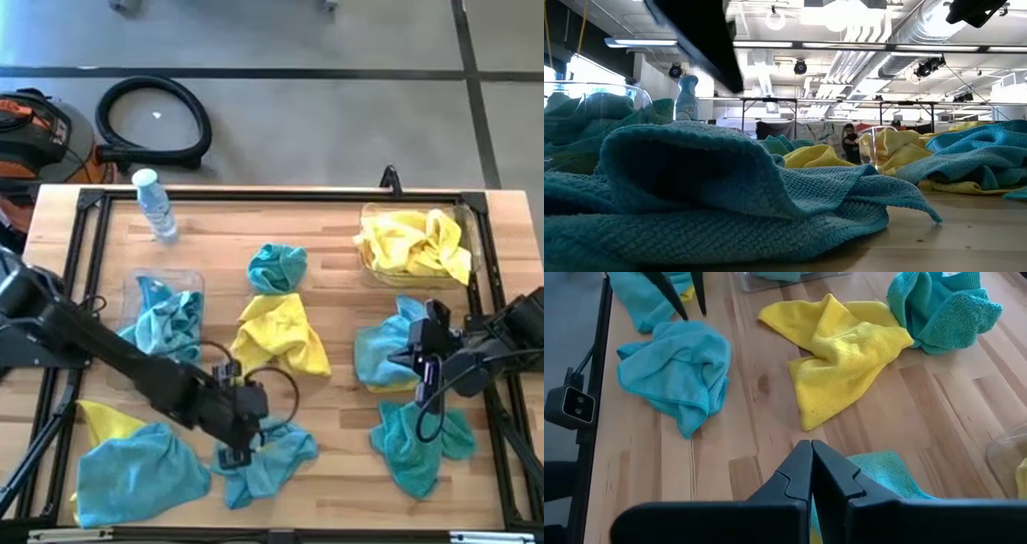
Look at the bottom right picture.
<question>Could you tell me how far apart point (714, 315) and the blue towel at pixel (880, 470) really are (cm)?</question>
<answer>Roughly 36.8 cm in a straight line.</answer>
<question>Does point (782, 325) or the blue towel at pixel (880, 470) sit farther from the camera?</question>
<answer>My answer is point (782, 325).</answer>
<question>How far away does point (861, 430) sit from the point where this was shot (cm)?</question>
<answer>Point (861, 430) sits about 32.7 cm away.</answer>
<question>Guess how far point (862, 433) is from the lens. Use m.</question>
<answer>Around 0.325 m.</answer>
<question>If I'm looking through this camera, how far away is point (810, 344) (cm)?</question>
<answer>38.2 cm from the camera.</answer>
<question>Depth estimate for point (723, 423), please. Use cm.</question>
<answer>Looks like 34.5 cm.</answer>
